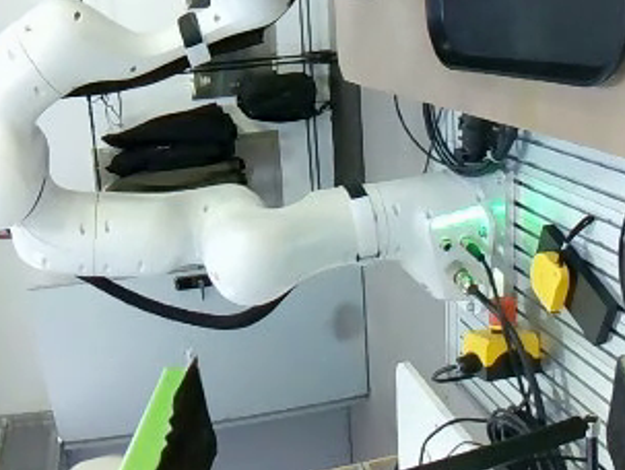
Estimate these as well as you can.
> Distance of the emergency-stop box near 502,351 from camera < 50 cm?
No.
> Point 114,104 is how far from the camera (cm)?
About 407.8 cm.
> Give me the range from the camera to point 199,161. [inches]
About 157.6 in.
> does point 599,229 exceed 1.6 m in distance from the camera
No.
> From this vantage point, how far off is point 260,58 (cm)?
About 425.0 cm.
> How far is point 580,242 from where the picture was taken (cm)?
About 79.5 cm.
